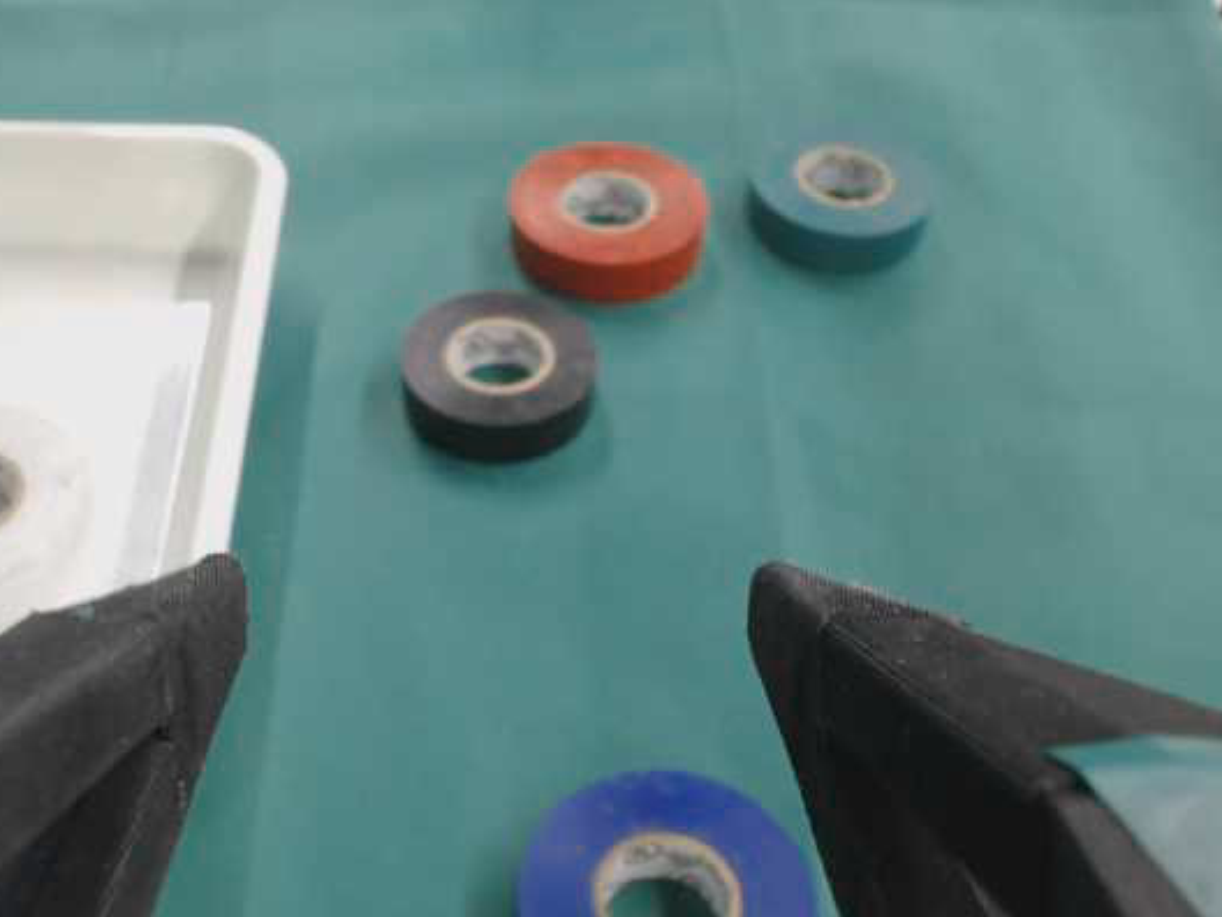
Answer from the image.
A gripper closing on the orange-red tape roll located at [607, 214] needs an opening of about 7.2 cm.
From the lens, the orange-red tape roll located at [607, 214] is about 56.3 cm away.
